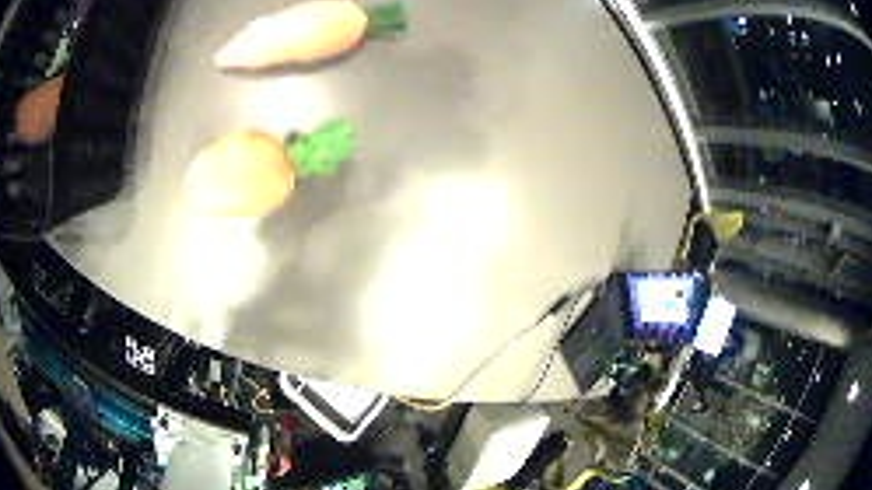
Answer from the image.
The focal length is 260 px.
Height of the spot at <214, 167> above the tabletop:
0.086 m
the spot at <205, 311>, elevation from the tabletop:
0.000 m
